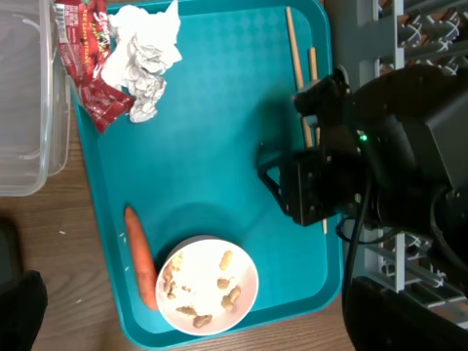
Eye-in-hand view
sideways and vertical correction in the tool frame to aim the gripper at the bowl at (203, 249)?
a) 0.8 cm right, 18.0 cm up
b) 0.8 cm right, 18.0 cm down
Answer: b)
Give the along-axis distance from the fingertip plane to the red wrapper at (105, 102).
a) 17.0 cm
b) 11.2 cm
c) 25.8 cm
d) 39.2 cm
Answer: c)
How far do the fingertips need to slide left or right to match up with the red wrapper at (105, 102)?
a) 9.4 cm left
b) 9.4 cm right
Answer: a)
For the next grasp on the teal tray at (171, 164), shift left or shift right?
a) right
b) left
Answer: b)
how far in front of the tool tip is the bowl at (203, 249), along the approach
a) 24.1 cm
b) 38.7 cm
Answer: a)
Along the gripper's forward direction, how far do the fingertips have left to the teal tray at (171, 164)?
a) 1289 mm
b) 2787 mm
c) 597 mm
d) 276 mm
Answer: d)
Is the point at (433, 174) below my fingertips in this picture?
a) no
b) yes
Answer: a)
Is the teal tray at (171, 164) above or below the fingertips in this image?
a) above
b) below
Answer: a)
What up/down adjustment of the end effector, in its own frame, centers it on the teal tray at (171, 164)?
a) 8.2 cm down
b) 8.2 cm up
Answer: a)
